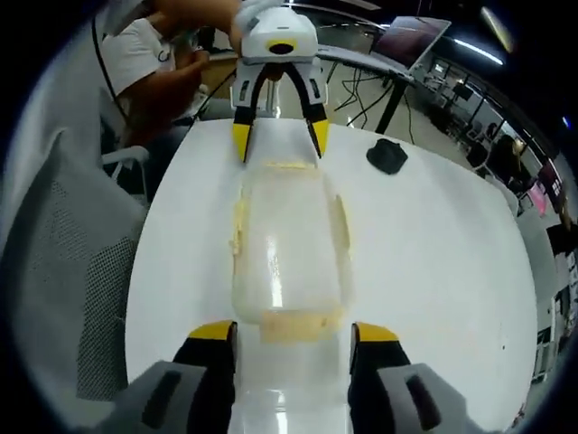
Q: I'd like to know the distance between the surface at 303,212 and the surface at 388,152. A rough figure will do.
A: My estimate is 18 cm.
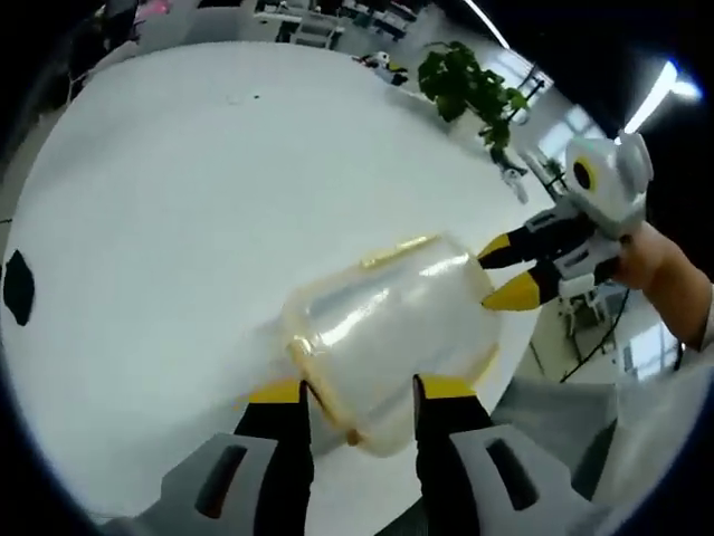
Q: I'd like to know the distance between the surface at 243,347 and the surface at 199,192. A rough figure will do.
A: My estimate is 16 cm.
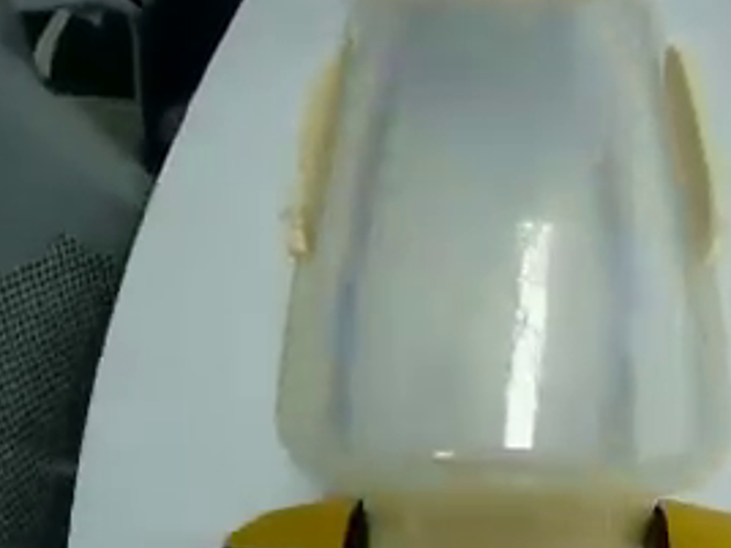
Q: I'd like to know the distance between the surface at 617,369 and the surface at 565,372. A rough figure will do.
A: My estimate is 2 cm.
